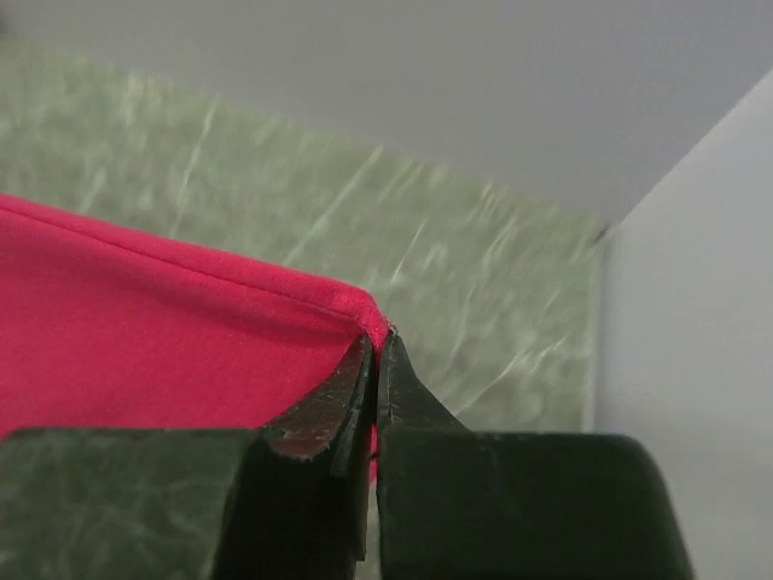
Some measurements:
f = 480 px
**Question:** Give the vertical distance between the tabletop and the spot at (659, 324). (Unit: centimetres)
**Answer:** About 9.0 cm

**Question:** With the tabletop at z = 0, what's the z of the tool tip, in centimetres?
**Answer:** About 36.7 cm

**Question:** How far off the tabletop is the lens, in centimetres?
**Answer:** About 50.7 cm

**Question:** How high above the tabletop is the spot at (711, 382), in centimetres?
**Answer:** About 15.6 cm

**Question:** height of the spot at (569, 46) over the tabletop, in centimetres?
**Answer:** About 21.8 cm

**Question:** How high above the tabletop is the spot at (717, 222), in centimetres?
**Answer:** About 17.8 cm

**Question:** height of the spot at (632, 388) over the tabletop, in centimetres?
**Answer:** About 4.5 cm

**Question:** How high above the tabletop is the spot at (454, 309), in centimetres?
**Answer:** About 0.0 cm

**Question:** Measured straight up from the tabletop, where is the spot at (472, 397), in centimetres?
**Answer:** About 0.0 cm

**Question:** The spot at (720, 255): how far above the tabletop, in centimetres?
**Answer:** About 17.8 cm

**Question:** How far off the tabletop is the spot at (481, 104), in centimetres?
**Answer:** About 11.7 cm

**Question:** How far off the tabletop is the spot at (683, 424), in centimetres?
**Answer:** About 12.1 cm

